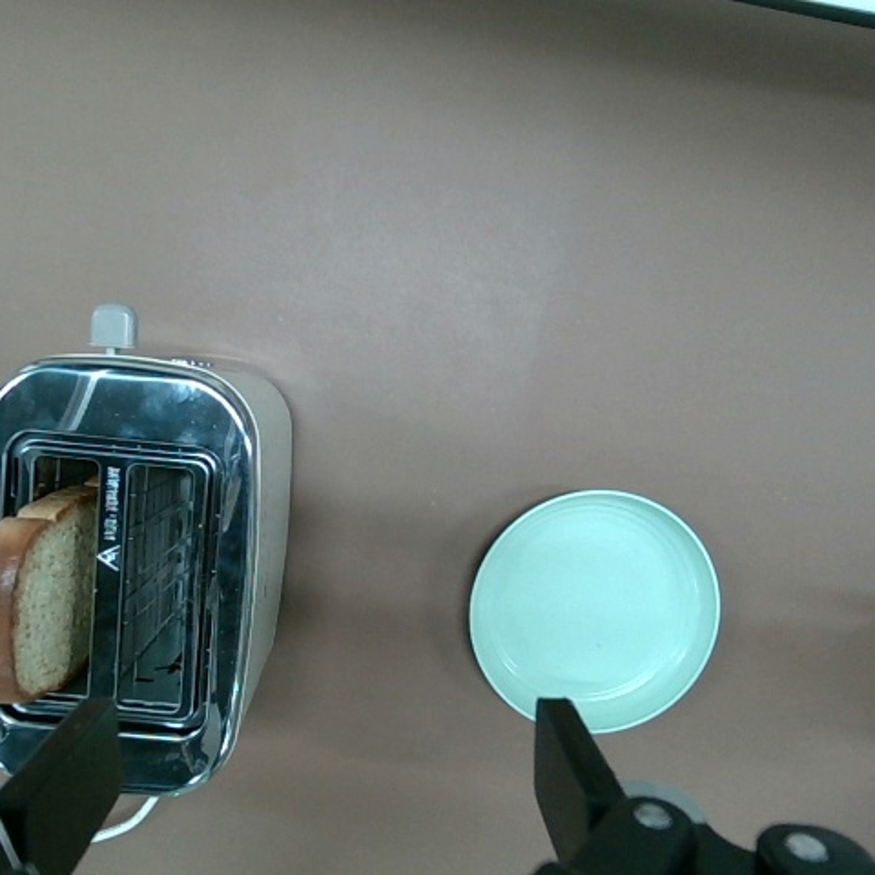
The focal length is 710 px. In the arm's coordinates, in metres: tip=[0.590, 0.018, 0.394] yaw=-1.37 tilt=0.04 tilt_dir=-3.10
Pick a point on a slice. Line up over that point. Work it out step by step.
Slice: at (37, 566)
Spot straight below the gripper: (364, 460)
Offset right in the picture ~ -0.162 m
Offset up in the picture ~ -0.019 m
Picture right, in the arm's axes = (cos(yaw), sin(yaw)) = (cos(-1.37), sin(-1.37)) = (0.199, -0.980)
Picture up, in the arm's axes = (-sin(yaw), cos(yaw)) = (0.980, 0.199)
Move = offset right * picture right + offset up * picture up = -0.162 * (0.199, -0.980) + (-0.019) * (0.980, 0.199) = (-0.051, 0.155) m
Goal = tip + move = (0.590, 0.018) + (-0.051, 0.155) = (0.539, 0.173) m
Distance to move = sqrt((-0.051)**2 + 0.155**2) = 0.163 m
Already lined up (within 0.02 m)? 0.163 >= 0.02, so no
